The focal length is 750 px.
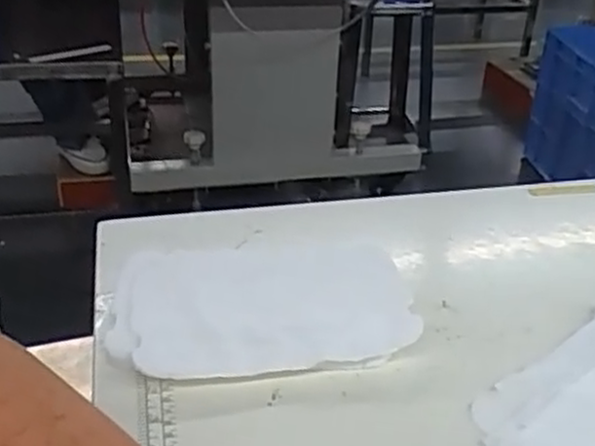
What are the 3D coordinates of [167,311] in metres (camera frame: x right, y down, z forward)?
(-0.090, 0.061, 0.525)

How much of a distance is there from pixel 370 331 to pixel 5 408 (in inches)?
10.01

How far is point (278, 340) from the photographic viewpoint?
0.498 meters

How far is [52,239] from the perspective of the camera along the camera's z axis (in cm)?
157.0

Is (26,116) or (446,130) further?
(446,130)

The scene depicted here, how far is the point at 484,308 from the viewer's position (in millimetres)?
561

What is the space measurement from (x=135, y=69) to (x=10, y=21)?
1.074m

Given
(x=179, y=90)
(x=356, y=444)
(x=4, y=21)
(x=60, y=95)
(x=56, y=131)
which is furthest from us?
(x=179, y=90)

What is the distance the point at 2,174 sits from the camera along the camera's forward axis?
84.00 inches

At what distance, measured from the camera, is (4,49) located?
5.011ft

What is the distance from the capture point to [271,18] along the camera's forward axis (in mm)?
1823

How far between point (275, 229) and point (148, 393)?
0.688 ft

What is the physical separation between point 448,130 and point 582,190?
1943 millimetres

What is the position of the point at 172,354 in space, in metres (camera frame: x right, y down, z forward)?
(-0.080, 0.084, 0.481)

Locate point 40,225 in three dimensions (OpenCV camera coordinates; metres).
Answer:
(-0.532, 0.005, 1.568)

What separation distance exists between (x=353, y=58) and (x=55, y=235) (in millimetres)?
1109

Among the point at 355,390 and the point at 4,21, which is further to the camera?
the point at 4,21

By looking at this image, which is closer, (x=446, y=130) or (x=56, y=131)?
(x=56, y=131)

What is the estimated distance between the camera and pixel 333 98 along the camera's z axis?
2.048m

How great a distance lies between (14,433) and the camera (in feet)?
1.034

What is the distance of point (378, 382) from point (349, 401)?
2.8 cm

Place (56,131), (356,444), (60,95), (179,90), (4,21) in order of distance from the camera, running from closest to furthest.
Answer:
(356,444) < (4,21) < (60,95) < (56,131) < (179,90)

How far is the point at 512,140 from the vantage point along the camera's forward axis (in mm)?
2450
